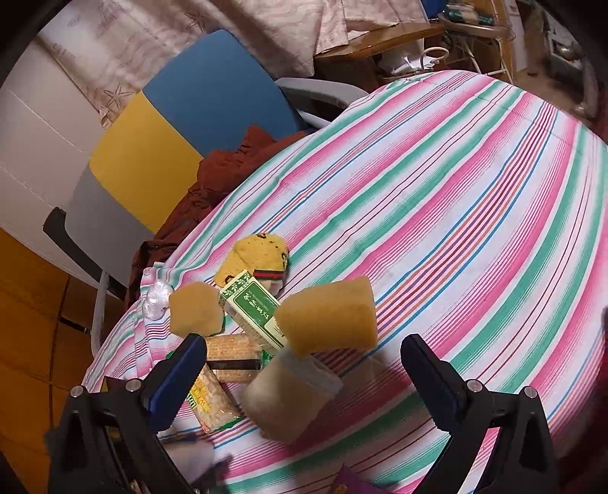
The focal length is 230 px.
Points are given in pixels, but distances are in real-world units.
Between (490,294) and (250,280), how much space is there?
196 millimetres

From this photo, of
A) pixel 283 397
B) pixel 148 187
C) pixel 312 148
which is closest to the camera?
pixel 283 397

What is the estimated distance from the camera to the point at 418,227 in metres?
0.195

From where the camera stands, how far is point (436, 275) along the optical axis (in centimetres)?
16.9

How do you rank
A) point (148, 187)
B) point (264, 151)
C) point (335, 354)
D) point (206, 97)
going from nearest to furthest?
point (335, 354) → point (264, 151) → point (206, 97) → point (148, 187)

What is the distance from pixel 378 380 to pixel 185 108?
0.907 metres

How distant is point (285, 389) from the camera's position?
144 mm

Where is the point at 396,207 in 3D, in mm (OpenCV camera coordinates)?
(94, -58, 215)

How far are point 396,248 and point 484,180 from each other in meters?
0.127

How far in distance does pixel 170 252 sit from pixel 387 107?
2.097 ft

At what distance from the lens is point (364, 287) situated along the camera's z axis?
139 mm

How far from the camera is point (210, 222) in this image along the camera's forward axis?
35.9 centimetres

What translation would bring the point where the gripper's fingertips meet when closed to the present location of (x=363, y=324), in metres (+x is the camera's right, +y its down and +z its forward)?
(0.034, -0.003, 0.002)

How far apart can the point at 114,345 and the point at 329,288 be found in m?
0.573

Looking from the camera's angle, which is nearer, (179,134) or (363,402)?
(363,402)

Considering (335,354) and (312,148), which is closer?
(335,354)

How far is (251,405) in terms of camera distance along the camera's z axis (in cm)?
14.8

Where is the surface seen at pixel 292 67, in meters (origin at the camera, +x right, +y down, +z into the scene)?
(-0.039, -0.729, 0.624)

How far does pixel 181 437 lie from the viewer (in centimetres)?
20.1

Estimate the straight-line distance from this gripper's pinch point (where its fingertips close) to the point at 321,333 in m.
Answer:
0.016

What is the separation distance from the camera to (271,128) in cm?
74.2

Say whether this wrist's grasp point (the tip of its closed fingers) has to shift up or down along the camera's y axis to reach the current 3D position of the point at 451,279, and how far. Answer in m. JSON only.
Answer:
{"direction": "up", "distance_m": 0.026}

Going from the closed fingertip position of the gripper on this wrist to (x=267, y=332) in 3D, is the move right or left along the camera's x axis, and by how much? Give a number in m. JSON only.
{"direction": "left", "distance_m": 0.029}

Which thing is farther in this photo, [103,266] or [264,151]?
[103,266]

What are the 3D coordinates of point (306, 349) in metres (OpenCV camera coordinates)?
(0.002, 0.055, 0.147)

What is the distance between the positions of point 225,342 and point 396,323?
0.546 ft

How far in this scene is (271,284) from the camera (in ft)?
0.711
